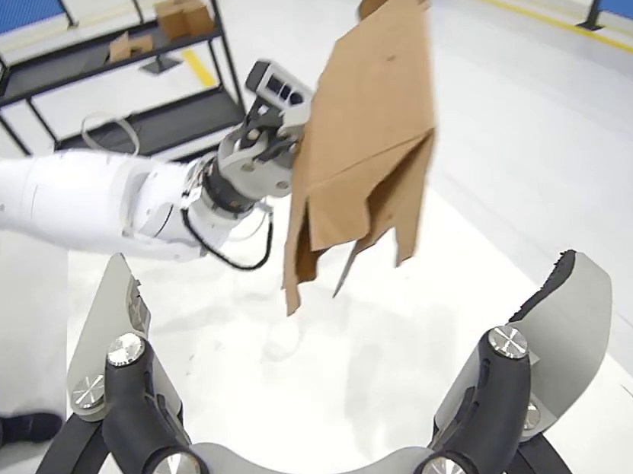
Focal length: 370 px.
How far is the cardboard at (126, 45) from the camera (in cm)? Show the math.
Physical size ≈ 14.3 cm
Opposite edges: (109, 50), (151, 38)
Apparent size = √((151 - 109)² + (50 - 38)²) = 44 px
Distance = focal length × physical size / apparent size = 370 × 14.3 / 44 = 120.2 cm
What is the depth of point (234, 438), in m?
0.40
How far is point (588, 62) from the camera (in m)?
2.00
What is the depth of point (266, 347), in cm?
46.1
